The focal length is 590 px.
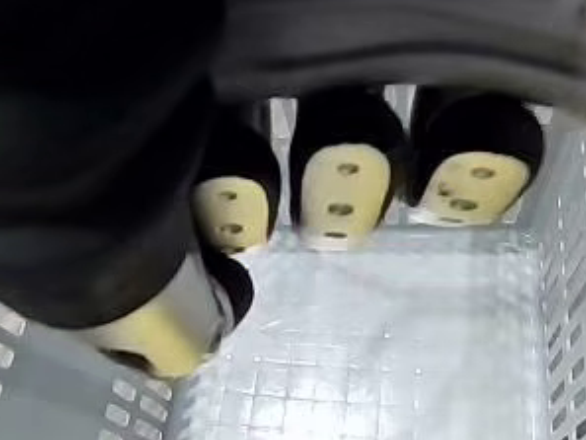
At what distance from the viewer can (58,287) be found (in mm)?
70

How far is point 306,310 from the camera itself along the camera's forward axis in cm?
39.0

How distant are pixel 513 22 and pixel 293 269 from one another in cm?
33.9

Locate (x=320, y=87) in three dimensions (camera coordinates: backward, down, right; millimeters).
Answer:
(-83, -18, 3)

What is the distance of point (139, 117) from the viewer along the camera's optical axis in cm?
5.9

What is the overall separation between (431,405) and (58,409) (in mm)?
210

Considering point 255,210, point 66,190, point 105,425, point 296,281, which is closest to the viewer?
point 66,190

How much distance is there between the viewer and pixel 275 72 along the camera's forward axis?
3.01 inches

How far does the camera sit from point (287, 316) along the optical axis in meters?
0.390

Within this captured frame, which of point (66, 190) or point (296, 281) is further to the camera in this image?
point (296, 281)

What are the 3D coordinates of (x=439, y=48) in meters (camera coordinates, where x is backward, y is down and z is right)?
(-0.075, -0.020, 0.017)

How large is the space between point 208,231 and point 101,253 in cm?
3.6

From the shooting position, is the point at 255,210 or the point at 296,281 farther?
the point at 296,281

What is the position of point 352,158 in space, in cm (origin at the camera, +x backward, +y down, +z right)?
(-9.0, -0.9, 0.8)

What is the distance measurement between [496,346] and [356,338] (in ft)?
0.263

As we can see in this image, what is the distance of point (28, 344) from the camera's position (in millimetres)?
241

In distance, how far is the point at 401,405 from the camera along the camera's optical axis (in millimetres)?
353

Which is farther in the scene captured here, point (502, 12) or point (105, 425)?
point (105, 425)

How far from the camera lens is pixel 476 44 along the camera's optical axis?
0.242 feet

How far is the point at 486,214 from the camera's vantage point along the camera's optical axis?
10.4 cm

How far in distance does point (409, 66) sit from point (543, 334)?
12.48 inches

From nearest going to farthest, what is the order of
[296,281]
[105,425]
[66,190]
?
[66,190]
[105,425]
[296,281]

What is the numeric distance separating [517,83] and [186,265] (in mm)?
50
